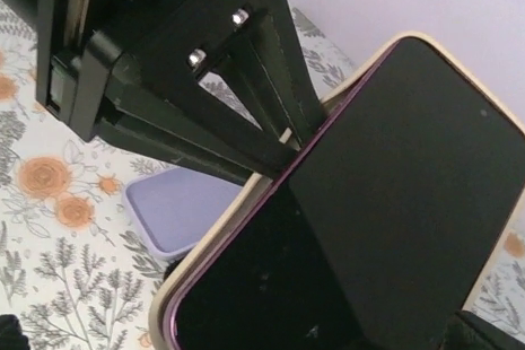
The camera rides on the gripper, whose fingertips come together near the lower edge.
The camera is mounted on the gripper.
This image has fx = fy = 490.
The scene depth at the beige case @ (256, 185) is 155 millimeters.
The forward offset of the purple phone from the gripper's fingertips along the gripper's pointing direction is 34 millimeters.
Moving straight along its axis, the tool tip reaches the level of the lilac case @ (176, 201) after 298 millimeters.
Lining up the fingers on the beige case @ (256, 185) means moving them 5 millimeters right and 1 millimeter up.
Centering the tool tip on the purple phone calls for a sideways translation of 19 millimeters right.
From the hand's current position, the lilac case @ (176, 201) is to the left.
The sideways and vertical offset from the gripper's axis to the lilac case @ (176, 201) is 57 millimeters left and 132 millimeters down.
